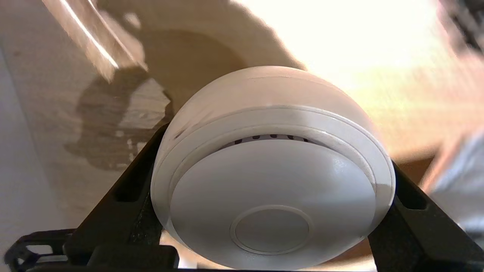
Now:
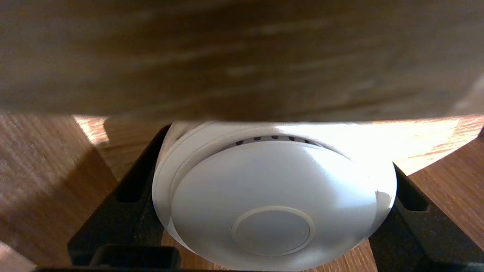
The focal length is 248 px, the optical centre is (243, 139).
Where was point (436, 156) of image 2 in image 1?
hidden
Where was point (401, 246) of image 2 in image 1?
on the gripper
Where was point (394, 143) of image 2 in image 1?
hidden
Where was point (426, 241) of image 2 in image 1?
on the gripper
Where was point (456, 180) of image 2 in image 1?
hidden
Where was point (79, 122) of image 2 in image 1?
hidden
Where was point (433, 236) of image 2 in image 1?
on the gripper
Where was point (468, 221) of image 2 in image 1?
hidden
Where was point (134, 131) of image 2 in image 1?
hidden
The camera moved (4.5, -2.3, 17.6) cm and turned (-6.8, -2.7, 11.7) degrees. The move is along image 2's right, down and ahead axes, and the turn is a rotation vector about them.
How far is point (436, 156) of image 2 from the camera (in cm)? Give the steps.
Same point in image 1: hidden, so can't triangulate
Depth ≈ 17.4 cm
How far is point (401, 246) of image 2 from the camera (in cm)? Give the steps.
Same point in image 1: it moves with the camera, so can't triangulate
Depth ≈ 7.5 cm
